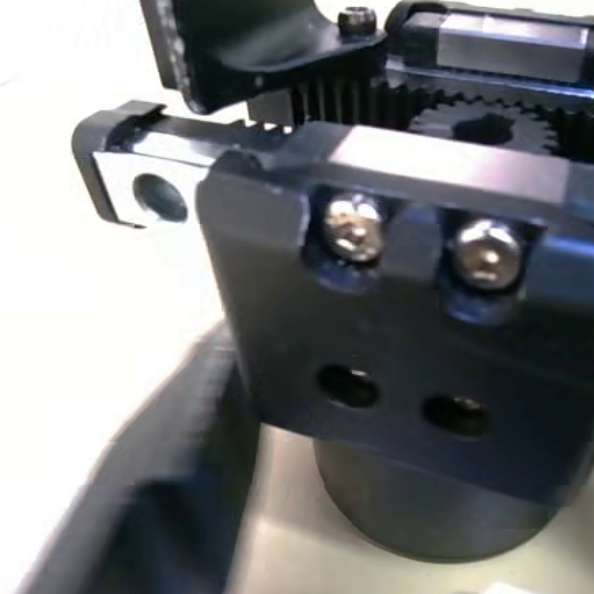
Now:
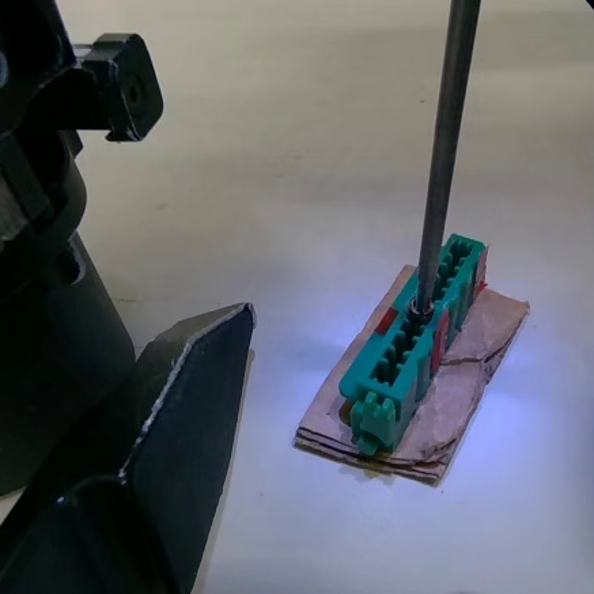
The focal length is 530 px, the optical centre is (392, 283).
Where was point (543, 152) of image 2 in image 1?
out of view
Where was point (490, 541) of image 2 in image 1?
out of view
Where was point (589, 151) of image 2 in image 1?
out of view
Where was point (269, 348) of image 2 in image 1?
out of view
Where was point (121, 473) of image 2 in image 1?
on the gripper
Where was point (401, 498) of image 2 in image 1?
out of view
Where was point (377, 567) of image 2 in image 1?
out of view
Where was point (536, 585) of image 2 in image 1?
out of view
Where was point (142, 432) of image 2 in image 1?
on the gripper
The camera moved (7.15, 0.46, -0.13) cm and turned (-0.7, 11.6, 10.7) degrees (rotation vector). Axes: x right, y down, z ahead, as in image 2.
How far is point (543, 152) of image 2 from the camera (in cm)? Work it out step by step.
In image 1: out of view, so can't triangulate
Estimated depth ≈ 16.9 cm
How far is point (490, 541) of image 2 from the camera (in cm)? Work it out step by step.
In image 1: out of view, so can't triangulate
Estimated depth ≈ 8.3 cm
